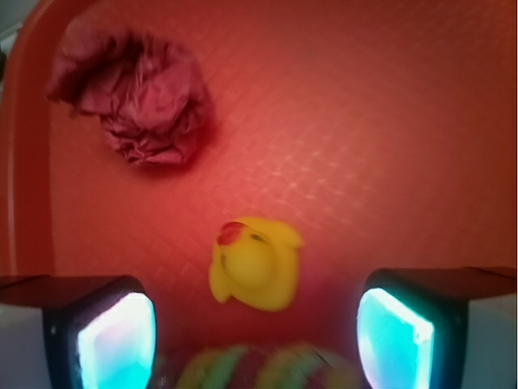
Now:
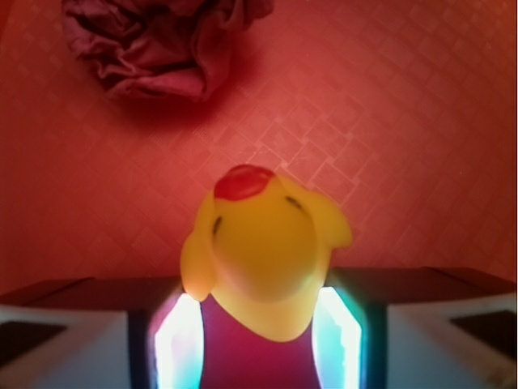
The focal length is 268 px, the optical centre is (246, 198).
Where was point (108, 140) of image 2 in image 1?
[133, 186]
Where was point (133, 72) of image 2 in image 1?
[143, 156]
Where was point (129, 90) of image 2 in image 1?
[141, 164]
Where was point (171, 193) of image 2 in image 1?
[170, 216]
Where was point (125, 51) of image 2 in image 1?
[137, 145]
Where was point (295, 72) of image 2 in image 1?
[242, 135]
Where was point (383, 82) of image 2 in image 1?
[298, 135]
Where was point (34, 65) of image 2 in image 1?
[82, 140]
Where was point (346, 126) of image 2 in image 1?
[274, 167]
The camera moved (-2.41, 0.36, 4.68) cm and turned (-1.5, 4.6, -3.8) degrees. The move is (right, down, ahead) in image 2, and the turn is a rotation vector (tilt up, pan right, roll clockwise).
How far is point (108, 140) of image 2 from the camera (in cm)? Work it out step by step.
Same point in image 1: (133, 186)
Lens distortion: small
Without the rotation = (133, 186) rotated by (1.5, -4.6, 3.8) degrees = (108, 170)
Parallax in y = 170 - 140 = 30 px
Pixels from centre = 170 - 198 = -28 px
Depth = (focal length * move down - pixels from centre * move ahead) / parallax = (268 * 0.36 - (-28) * 4.68) / 30 = (96.48 - (-131.04)) / 30 = 227.52 / 30 = 7.6 cm
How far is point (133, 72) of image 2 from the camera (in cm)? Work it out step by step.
Same point in image 1: (143, 156)
Lens distortion: small
Without the rotation = (143, 156) rotated by (1.5, -4.6, 3.8) degrees = (120, 139)
Parallax in y = 139 - 72 = 67 px
Pixels from centre = 139 - 198 = -59 px
Depth = (focal length * move down - pixels from centre * move ahead) / parallax = (268 * 0.36 - (-59) * 4.68) / 67 = (96.48 - (-276.12)) / 67 = 372.6 / 67 = 5.6 cm
